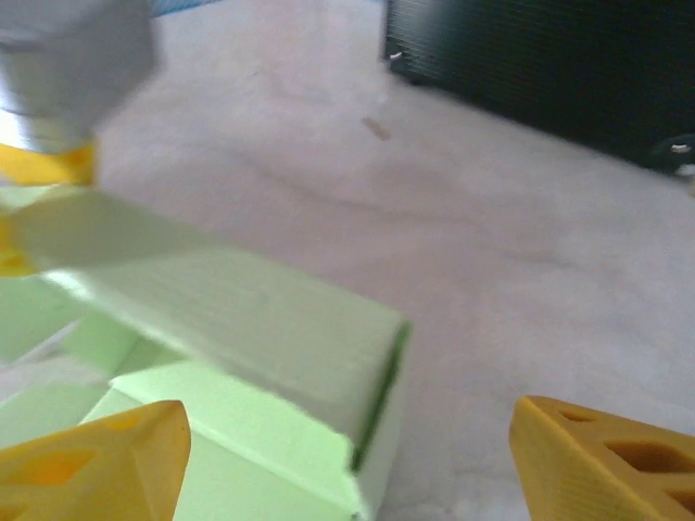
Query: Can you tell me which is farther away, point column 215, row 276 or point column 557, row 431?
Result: point column 215, row 276
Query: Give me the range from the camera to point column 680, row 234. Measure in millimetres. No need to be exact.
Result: 300
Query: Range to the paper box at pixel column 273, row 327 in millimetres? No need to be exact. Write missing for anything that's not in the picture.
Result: 116
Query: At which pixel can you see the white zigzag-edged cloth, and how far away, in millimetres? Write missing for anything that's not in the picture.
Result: missing
